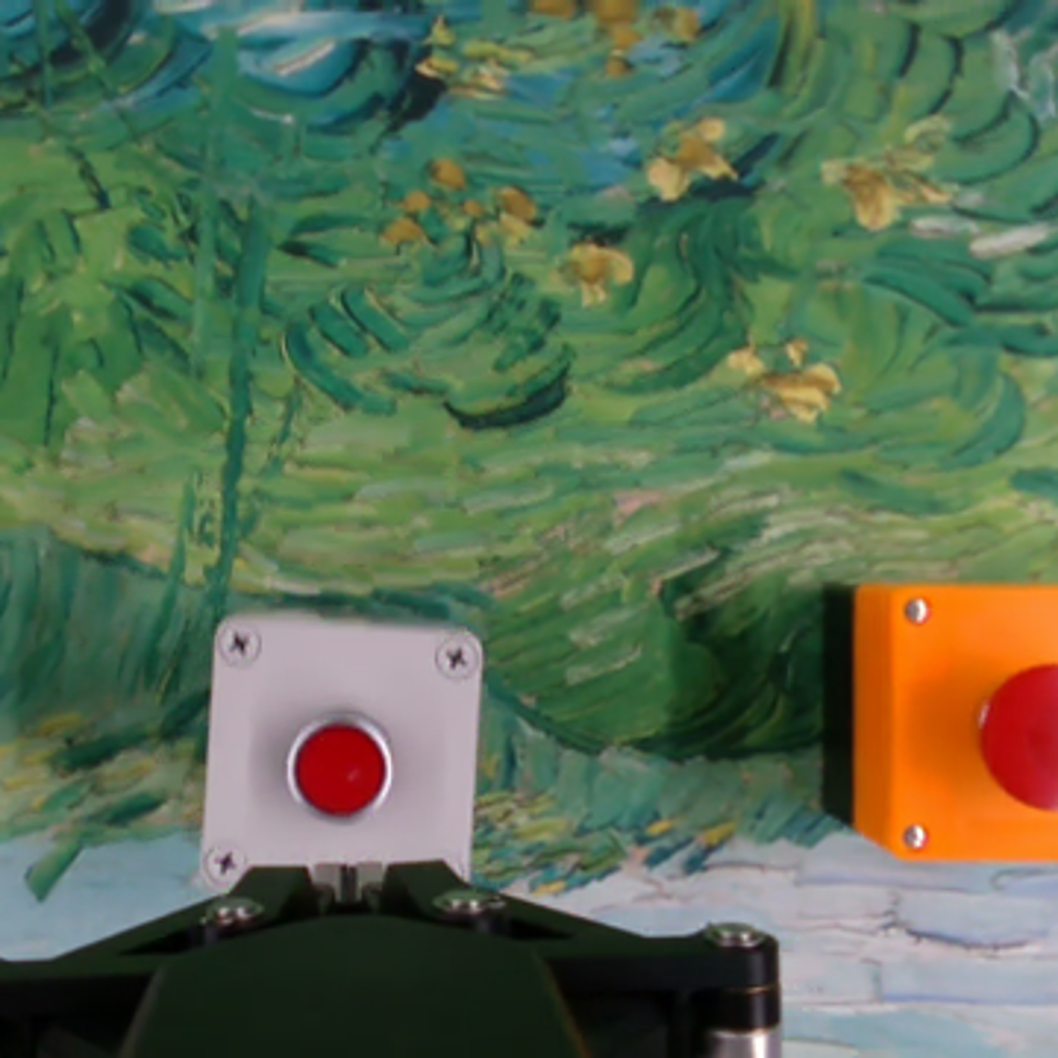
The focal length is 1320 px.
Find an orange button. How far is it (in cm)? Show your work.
Position in the image: (1000, 721)
Edges: (1000, 586), (1000, 859)
Span in the image = 859 − 586 = 273 px
True span ≈ 7.8 cm
Distance = focal length × true span / span in the image = 1320 × 7.8 / 273 = 37.7 cm
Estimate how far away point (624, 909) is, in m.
0.44
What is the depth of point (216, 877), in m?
0.36
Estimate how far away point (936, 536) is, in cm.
44.2
